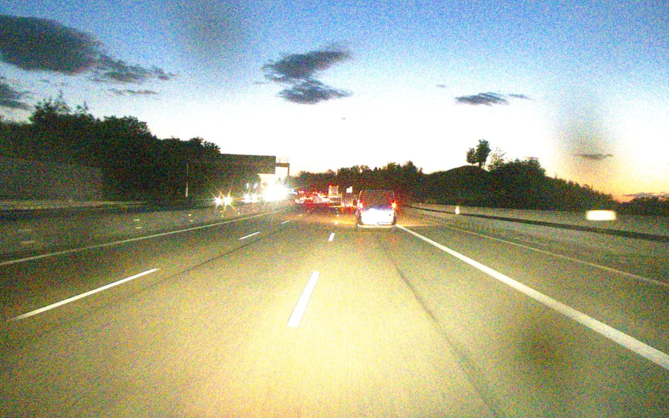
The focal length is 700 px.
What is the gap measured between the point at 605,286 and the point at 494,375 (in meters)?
7.45

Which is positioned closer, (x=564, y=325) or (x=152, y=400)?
(x=152, y=400)

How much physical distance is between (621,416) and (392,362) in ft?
7.60

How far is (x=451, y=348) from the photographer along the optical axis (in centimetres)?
750

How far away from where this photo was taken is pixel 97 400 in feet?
17.9

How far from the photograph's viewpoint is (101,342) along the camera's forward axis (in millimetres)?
7659

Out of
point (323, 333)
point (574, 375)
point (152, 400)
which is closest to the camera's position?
point (152, 400)

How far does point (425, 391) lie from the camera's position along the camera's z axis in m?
5.77

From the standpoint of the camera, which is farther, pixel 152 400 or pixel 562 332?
pixel 562 332

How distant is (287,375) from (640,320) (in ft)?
17.4

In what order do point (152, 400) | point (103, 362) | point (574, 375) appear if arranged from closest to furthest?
point (152, 400)
point (574, 375)
point (103, 362)

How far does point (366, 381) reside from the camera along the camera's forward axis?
236 inches

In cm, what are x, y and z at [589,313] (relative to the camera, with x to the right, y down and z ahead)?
(356, 139, 962)

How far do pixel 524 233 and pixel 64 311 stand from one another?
23.7 m

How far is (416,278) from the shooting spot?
46.3 ft

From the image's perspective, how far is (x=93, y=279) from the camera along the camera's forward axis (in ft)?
44.9

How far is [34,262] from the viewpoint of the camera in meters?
17.0

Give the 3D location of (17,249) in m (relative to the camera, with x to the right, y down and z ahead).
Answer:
(-8.56, 1.05, 19.21)

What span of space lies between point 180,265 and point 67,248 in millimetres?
6664

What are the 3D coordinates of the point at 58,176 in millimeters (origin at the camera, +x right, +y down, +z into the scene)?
(-27324, -3089, 70078)

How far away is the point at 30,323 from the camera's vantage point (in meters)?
8.82

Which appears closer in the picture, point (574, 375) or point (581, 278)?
point (574, 375)

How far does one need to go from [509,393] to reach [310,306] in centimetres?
503
